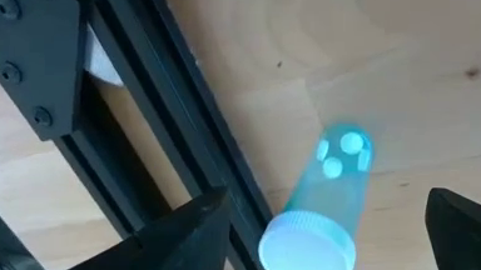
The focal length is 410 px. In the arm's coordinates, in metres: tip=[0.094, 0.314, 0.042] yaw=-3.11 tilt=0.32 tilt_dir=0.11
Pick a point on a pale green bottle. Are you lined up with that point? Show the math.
Pale green bottle: pixel (321, 218)
Going straight down, the gripper lands at: (331, 208)
Gap right in the picture ≈ -0.002 m
Gap up in the picture ≈ -0.002 m
Picture right, in the arm's axes = (cos(yaw), sin(yaw)) = (cos(-3.11), sin(-3.11)) = (-1.000, -0.032)
Picture up, in the arm's axes = (-sin(yaw), cos(yaw)) = (0.032, -1.000)
Move = gap right × picture right + gap up × picture up = -0.002 × (-1.000, -0.032) + (-0.002) × (0.032, -1.000) = (0.002, 0.002) m
New position = tip + move = (0.094, 0.314) + (0.002, 0.002) = (0.096, 0.316) m
Length of the move = √(0.002² + 0.002²) = 0.003 m
Lined up (within 0.02 m)? 0.003 < 0.02, so yes
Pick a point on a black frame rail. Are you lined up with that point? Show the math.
Black frame rail: pixel (191, 136)
Going straight down, the gripper lands at: (331, 208)
Gap right in the picture ≈ -0.063 m
Gap up in the picture ≈ 0.002 m
Picture right, in the arm's axes = (cos(yaw), sin(yaw)) = (cos(-3.11), sin(-3.11)) = (-1.000, -0.032)
Picture up, in the arm's axes = (-sin(yaw), cos(yaw)) = (0.032, -1.000)
Move = gap right × picture right + gap up × picture up = -0.063 × (-1.000, -0.032) + 0.002 × (0.032, -1.000) = (0.063, 0.000) m
New position = tip + move = (0.094, 0.314) + (0.063, 0.000) = (0.157, 0.314) m
Length of the move = √(0.063² + 0.000²) = 0.063 m
Lined up (within 0.02 m)? 0.063 ≥ 0.02, so no
